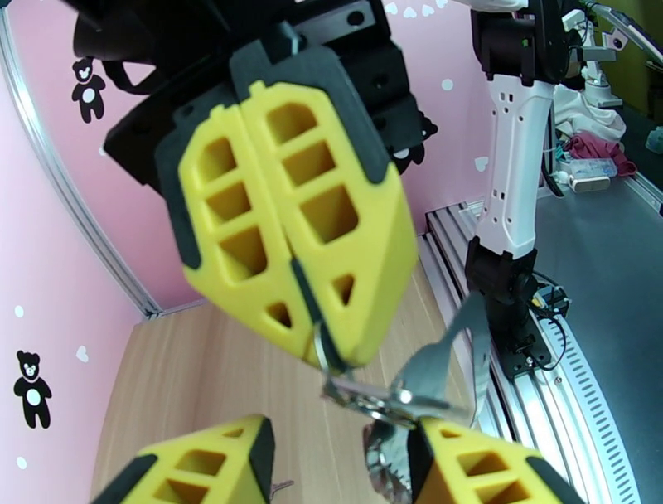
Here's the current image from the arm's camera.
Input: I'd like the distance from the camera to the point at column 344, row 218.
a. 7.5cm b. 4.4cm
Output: a.
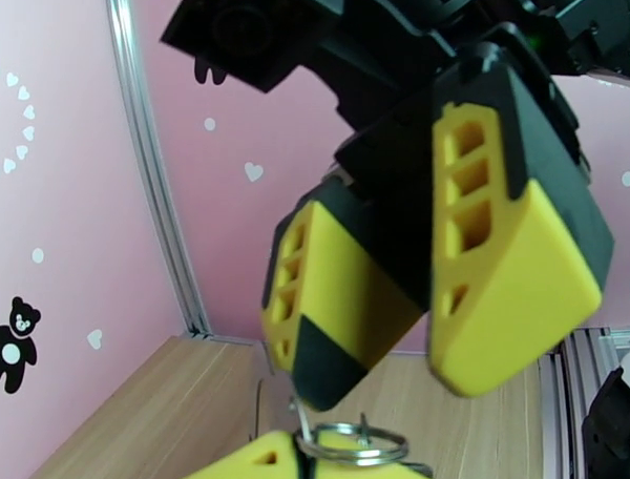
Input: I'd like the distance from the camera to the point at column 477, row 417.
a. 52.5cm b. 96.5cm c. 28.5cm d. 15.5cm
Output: a.
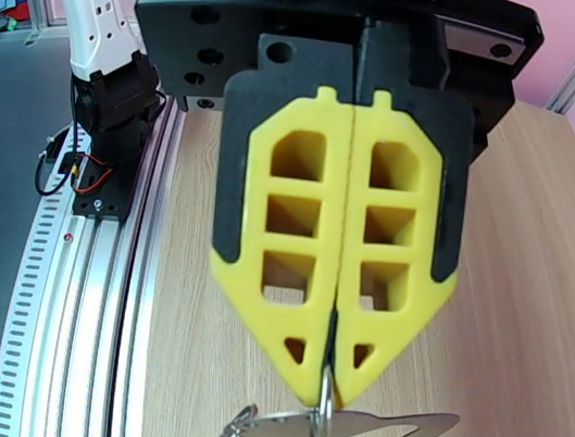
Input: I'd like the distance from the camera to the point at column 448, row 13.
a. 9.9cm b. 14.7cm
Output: a.
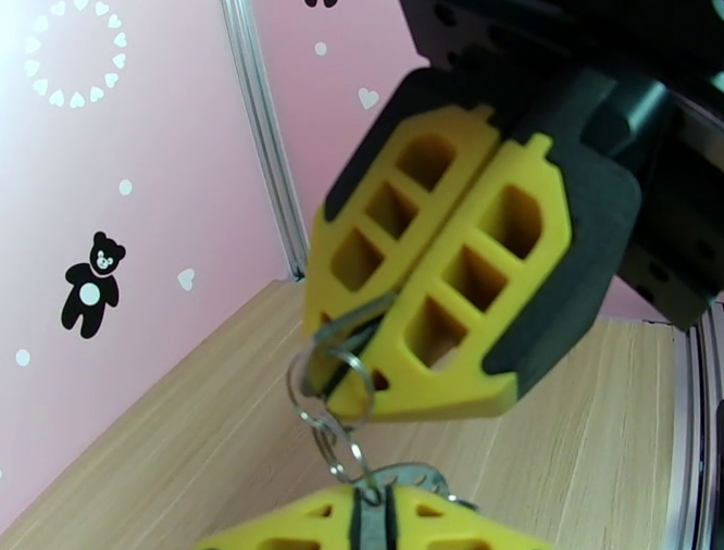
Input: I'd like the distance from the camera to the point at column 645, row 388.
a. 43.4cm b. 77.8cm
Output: a.
